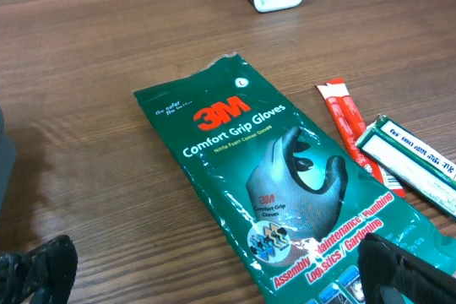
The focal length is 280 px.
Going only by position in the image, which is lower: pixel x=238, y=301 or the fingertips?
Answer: Pixel x=238, y=301.
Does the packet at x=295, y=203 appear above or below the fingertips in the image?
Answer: Above.
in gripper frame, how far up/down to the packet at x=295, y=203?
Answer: Down by 5.9 centimetres.
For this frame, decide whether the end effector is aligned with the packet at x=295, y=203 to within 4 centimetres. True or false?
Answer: False.
